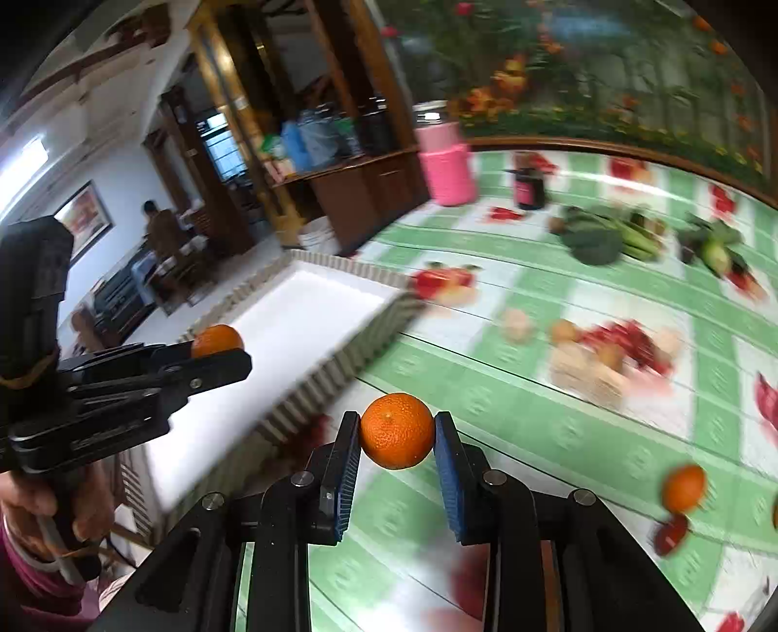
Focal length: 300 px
Q1. Relative to the white bucket near (x=317, y=236), is the round orange near (x=398, y=426) closer to or farther from the camera?
A1. Closer.

Q2. In the image, is the white bucket near (x=317, y=236) up or down from the round orange near (x=398, y=426)?
A2. Up.

Q3. Based on the image, is the round orange near (x=398, y=426) more than 5 centimetres across?
A3. Nope.

